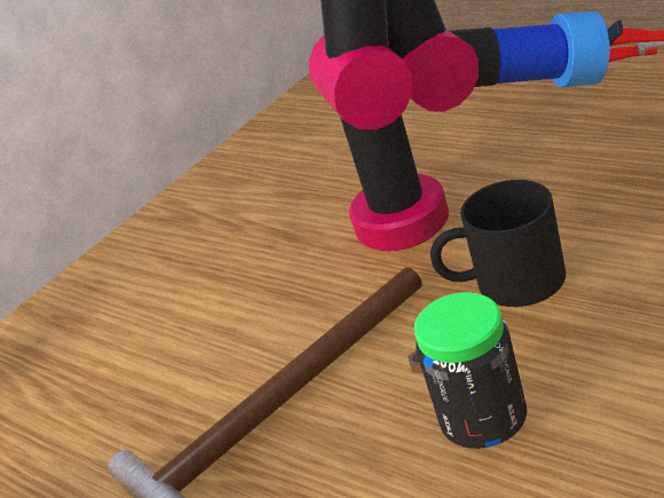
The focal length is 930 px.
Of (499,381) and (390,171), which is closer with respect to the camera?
(499,381)

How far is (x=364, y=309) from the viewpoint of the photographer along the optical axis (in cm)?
86.9

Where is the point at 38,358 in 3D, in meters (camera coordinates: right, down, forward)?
(-0.313, 0.117, 1.003)

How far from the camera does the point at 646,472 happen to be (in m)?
0.664

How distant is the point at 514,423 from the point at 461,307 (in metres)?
0.101

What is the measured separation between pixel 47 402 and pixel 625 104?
72.3 cm

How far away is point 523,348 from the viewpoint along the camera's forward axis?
2.632 ft

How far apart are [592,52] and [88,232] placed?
0.690 meters

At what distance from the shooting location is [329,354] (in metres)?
0.844

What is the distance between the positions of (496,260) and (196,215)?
1.521 ft

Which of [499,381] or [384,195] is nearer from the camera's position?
[499,381]

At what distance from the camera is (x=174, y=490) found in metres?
0.755

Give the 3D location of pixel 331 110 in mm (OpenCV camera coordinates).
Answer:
(-1, -194, 1296)

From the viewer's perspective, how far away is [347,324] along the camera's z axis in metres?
0.859

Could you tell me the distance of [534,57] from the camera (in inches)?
37.77

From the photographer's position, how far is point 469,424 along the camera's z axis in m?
0.704
